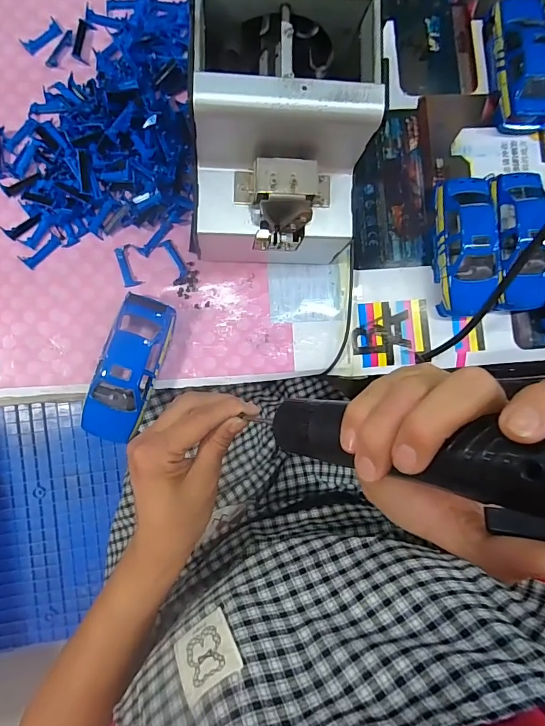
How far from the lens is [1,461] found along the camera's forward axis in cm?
80.3

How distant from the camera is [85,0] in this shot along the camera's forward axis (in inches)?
15.29

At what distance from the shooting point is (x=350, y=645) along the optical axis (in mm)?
260

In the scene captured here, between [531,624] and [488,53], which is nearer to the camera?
[531,624]

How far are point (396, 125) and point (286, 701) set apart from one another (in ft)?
1.56

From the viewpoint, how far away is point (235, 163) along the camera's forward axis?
12.50 inches

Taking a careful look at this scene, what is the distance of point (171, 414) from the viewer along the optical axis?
300 mm

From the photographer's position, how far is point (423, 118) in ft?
1.40

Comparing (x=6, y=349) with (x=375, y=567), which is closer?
(x=375, y=567)

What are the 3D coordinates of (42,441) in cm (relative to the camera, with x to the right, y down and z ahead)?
(-45.3, 15.4, 81.7)

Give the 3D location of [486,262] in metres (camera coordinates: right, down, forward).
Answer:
(0.197, -0.093, 0.401)

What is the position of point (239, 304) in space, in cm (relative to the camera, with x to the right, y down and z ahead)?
(-3.1, -5.6, 40.0)

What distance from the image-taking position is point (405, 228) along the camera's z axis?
1.386ft

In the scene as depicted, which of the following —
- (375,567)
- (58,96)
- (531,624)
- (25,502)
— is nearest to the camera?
(531,624)

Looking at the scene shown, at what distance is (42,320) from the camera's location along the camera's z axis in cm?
38.1

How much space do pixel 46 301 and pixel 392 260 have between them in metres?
0.33

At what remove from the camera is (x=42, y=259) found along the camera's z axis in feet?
1.25

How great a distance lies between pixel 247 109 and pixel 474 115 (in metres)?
0.29

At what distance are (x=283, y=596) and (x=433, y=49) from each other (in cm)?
51.9

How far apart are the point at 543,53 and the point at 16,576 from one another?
3.598 ft

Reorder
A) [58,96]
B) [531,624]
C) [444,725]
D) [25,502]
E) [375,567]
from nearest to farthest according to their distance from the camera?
[444,725]
[531,624]
[375,567]
[58,96]
[25,502]

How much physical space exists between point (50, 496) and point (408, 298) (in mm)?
763
